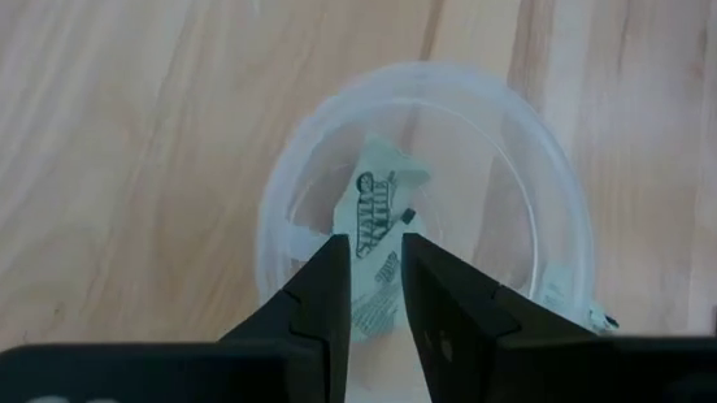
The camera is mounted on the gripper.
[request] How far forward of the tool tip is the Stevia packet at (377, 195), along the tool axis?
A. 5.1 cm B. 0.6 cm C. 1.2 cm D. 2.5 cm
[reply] A
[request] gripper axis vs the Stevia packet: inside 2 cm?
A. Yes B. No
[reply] A
